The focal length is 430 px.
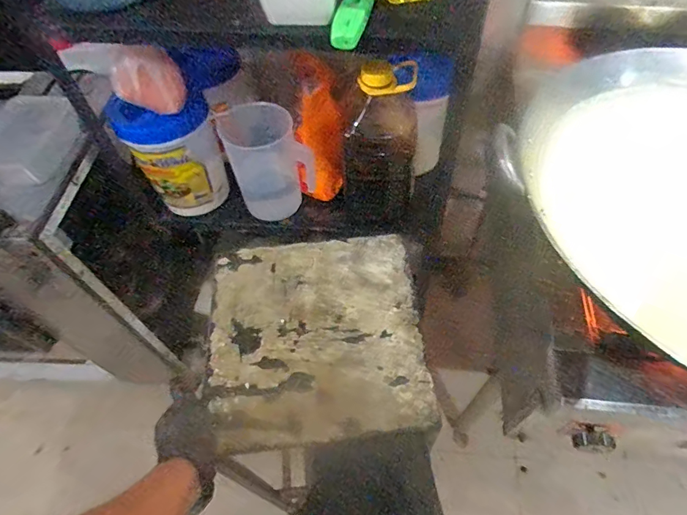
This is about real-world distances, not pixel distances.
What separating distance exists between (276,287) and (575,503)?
98.4cm

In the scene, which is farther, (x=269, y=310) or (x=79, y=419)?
(x=79, y=419)

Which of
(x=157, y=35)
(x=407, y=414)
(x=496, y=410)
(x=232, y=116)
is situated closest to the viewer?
(x=407, y=414)

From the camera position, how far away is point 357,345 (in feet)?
1.93

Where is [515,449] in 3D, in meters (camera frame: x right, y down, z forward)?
(0.453, 0.505, 1.099)

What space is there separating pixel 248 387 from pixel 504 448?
836 mm

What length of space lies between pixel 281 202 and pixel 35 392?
1.04 meters

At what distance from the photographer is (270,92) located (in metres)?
0.81

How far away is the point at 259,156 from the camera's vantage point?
2.802ft

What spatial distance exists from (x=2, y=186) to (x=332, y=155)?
0.55 meters

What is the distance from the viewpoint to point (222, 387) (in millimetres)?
565

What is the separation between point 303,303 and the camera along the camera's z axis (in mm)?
633

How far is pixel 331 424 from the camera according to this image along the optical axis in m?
0.54

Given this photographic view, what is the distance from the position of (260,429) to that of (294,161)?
51.3cm

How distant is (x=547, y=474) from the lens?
1.08 m

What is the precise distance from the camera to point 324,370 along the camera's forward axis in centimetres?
57.3

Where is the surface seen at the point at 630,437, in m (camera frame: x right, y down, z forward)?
(0.737, 0.462, 1.053)

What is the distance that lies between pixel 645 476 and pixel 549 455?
0.755 ft

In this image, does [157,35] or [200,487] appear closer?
[200,487]

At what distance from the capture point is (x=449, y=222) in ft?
4.02

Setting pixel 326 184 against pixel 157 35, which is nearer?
pixel 157 35

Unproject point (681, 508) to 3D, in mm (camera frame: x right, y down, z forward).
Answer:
(825, 614, 994)

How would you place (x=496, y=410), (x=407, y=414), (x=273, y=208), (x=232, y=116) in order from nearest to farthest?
(x=407, y=414) → (x=232, y=116) → (x=273, y=208) → (x=496, y=410)
